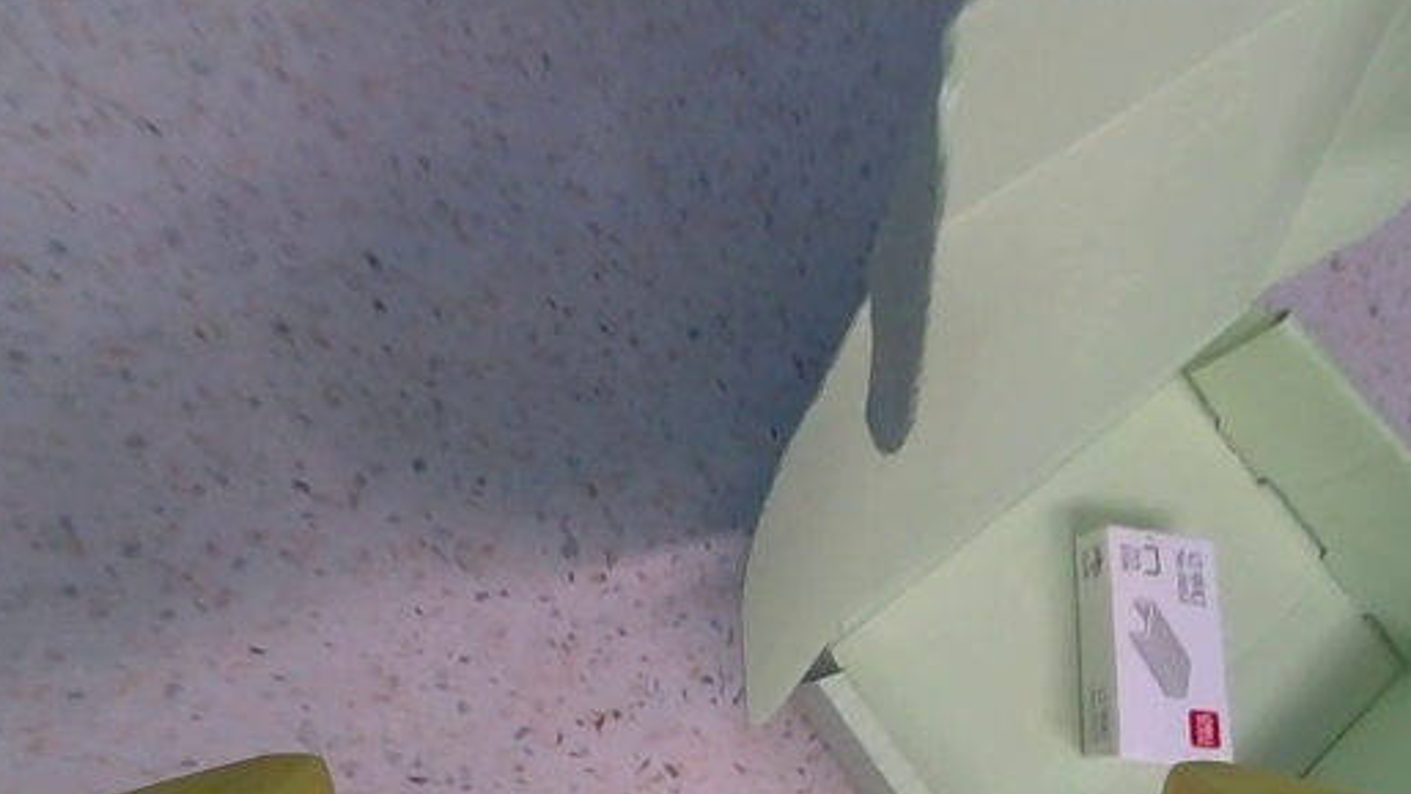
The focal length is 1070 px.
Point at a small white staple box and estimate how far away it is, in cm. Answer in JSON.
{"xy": [1154, 704], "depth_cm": 24.7}
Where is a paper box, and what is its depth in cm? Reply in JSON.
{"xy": [1184, 108], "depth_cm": 16.0}
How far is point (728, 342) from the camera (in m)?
0.271
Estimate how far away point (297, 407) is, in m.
0.241
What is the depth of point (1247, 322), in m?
0.279
